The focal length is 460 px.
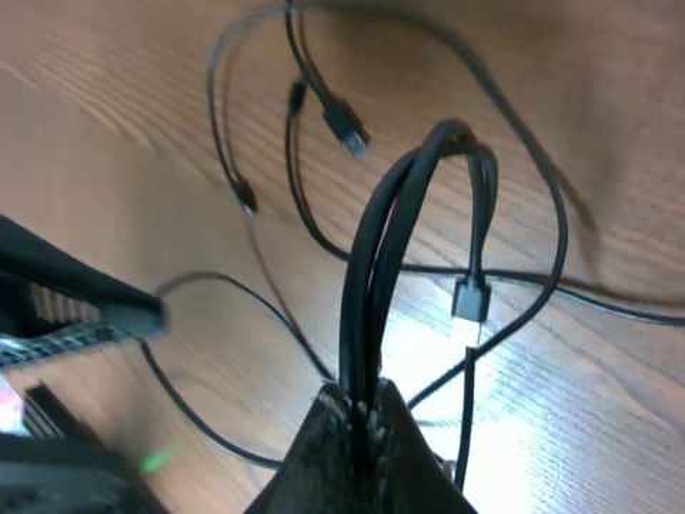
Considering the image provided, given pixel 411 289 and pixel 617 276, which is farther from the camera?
pixel 411 289

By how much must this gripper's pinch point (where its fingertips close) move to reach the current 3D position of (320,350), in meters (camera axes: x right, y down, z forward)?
(-0.019, 0.039, 0.272)

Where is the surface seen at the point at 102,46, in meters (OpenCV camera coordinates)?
(-0.244, -0.214, 0.469)

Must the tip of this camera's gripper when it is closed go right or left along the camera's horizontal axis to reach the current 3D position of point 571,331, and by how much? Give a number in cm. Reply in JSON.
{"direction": "right", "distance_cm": 13.1}

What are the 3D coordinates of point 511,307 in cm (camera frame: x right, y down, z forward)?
(10.4, 3.1, 28.2)

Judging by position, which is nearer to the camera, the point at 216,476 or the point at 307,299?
the point at 307,299

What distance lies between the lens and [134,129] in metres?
0.458

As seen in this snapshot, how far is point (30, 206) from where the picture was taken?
0.596 m

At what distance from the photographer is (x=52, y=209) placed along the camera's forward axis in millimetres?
566

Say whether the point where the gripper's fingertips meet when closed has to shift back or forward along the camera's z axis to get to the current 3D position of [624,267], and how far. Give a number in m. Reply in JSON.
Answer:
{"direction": "forward", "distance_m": 0.151}

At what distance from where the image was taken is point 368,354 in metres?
0.086

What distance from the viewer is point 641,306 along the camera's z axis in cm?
24.4

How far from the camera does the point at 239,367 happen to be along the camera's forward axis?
42.2cm

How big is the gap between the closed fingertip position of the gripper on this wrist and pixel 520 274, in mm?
211

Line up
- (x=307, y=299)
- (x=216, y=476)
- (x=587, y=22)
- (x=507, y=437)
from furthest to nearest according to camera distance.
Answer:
(x=216, y=476) → (x=307, y=299) → (x=507, y=437) → (x=587, y=22)

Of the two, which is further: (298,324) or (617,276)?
(298,324)

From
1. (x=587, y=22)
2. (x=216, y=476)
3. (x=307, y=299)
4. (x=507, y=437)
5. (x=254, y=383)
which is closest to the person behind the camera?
(x=587, y=22)

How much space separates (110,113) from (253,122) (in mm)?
200

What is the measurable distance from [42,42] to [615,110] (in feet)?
1.945

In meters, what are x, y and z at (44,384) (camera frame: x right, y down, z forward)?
(-0.412, 0.177, 0.644)

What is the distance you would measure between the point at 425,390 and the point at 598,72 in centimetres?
22.1

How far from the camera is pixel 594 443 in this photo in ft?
0.872

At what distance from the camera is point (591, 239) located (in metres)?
0.253

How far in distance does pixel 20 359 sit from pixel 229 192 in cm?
22.8

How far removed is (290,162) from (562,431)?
0.859ft

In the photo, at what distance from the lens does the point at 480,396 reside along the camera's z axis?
0.985 feet

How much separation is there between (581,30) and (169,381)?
0.464m
